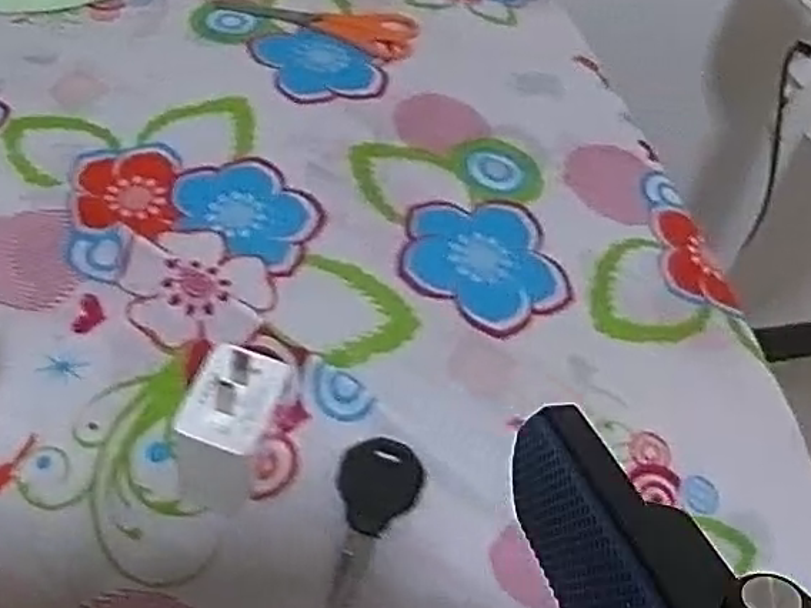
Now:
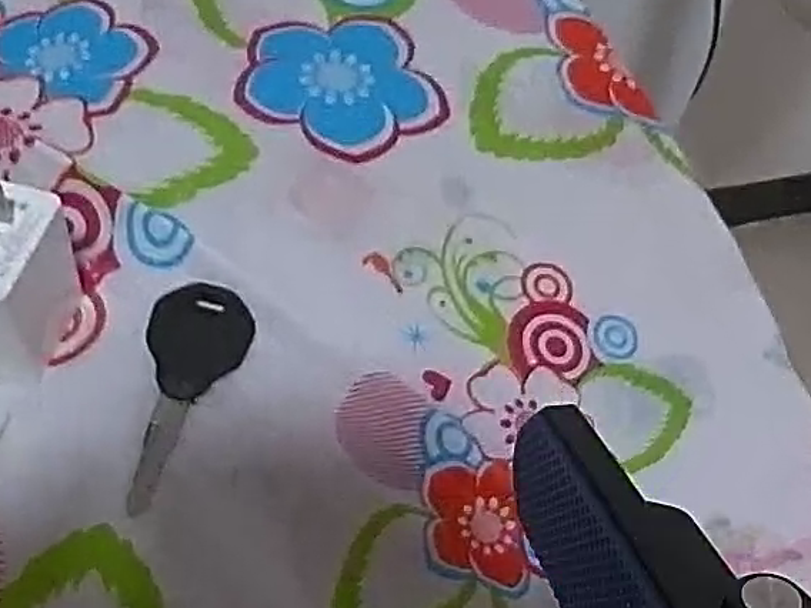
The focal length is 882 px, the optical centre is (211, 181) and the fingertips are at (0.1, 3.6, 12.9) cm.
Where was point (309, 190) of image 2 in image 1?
[463, 361]
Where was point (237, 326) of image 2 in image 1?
[410, 475]
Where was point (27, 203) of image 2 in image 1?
[260, 369]
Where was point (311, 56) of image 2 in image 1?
[458, 236]
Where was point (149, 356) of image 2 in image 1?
[339, 497]
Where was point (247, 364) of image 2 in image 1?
[418, 507]
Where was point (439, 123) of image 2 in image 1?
[565, 305]
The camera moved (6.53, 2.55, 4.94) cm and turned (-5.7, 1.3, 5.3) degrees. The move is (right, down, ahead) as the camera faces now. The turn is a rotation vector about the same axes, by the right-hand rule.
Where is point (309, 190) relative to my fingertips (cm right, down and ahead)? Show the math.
Match in image 1: (463, 361)
Lens distortion: too large to triangulate
Depth by eye ~ 30.0 cm
Right of the camera = (x - centre x) * depth / focal length = (309 - 211) * 30.0 / 882 = 3.3 cm
Down from the camera = (y - centre y) * depth / focal length = (190 - 181) * 30.0 / 882 = 0.3 cm
From the fingertips = (right, down, depth) - fingertips = (3.3, 0.3, 30.0) - (0.1, 3.6, 12.9) = (3.2, -3.3, 17.1) cm
Would closing now pinch that exact spot? no
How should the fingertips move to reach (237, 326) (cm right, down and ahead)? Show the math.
Match in image 1: (410, 475)
Lens distortion: too large to triangulate
Depth by eye ~ 26.1 cm
Right of the camera = (x - centre x) * depth / focal length = (237 - 211) * 26.1 / 882 = 0.8 cm
Down from the camera = (y - centre y) * depth / focal length = (326 - 181) * 26.1 / 882 = 4.3 cm
From the fingertips = (right, down, depth) - fingertips = (0.8, 4.3, 26.1) - (0.1, 3.6, 12.9) = (0.7, 0.7, 13.2) cm
Would closing now pinch that exact spot? no
